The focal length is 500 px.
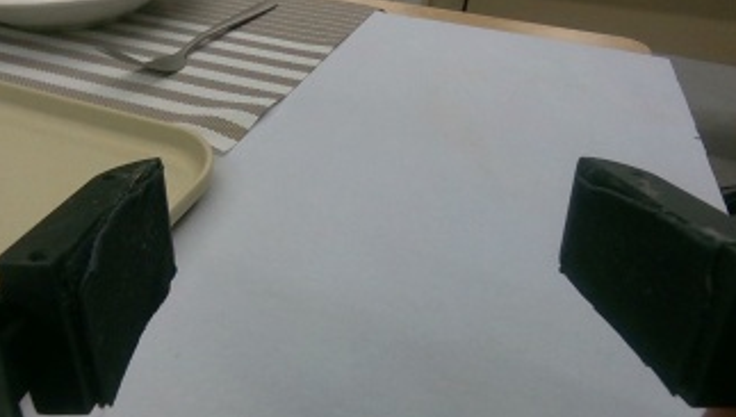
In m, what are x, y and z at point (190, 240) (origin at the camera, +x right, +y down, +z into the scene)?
(-0.071, 0.013, 0.193)

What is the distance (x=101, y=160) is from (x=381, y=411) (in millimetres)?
169

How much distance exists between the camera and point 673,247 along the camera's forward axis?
0.078 metres

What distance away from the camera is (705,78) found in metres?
2.199

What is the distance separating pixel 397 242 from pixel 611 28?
1.437 metres

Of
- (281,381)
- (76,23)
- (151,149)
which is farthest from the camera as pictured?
(76,23)

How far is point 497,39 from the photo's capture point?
1.268ft

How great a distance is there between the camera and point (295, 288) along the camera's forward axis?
0.586ft

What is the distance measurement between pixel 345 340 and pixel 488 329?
49mm

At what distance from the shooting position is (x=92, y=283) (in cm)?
6.6

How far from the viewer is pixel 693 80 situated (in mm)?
2167

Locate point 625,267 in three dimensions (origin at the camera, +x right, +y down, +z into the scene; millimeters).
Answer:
(44, 10, 89)

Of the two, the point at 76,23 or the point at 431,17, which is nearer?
the point at 76,23

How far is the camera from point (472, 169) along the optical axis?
245 mm

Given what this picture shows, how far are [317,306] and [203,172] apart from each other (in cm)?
7.7

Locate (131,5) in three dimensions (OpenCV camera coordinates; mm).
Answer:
(-170, -146, 339)

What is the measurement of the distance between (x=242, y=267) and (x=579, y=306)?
0.405 ft

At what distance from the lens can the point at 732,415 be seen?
80mm

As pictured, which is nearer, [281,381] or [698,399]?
[698,399]

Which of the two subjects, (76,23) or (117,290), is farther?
(76,23)

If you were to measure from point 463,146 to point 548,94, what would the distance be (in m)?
0.092

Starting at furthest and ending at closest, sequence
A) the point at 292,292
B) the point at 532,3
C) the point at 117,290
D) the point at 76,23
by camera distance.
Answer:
the point at 532,3 → the point at 76,23 → the point at 292,292 → the point at 117,290

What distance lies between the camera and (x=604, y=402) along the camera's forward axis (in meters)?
0.155
